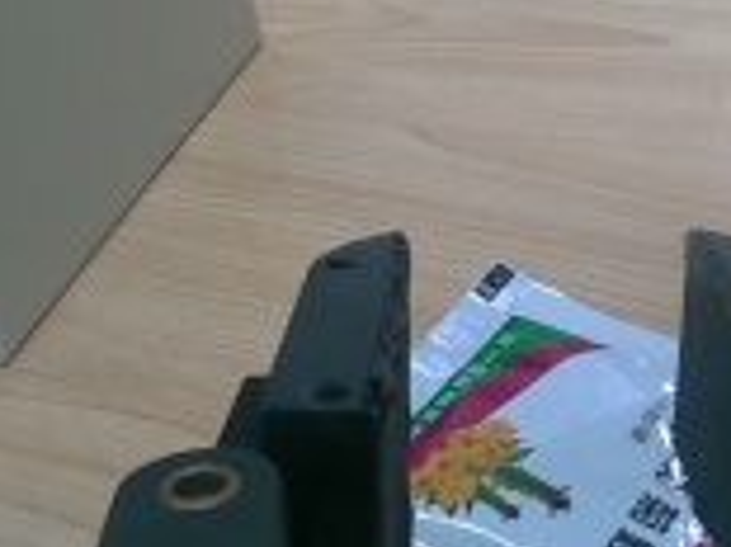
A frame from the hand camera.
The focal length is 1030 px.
**how far between the white sachet located at [573, 511] and the spot at pixel [271, 492]
Use cm. A rough figure will do. Return JSON.**
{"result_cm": 11}

**closer to camera: the spot at pixel [30, 516] or the white sachet located at [573, 511]? Return JSON.**
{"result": "white sachet located at [573, 511]"}

**Would you say the spot at pixel [96, 87] lies more than 19 centimeters from where the camera is? Return JSON.**
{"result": true}

